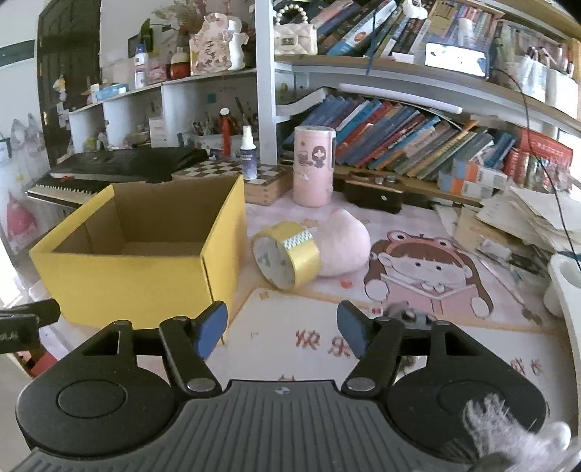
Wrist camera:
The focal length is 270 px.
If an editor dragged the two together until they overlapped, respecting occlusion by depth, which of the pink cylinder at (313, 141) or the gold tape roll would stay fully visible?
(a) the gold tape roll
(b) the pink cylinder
(a) the gold tape roll
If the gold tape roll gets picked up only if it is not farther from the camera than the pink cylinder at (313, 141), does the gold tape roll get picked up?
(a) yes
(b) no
(a) yes
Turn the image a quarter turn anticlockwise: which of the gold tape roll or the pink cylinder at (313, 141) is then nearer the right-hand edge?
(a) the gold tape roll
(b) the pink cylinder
(a) the gold tape roll
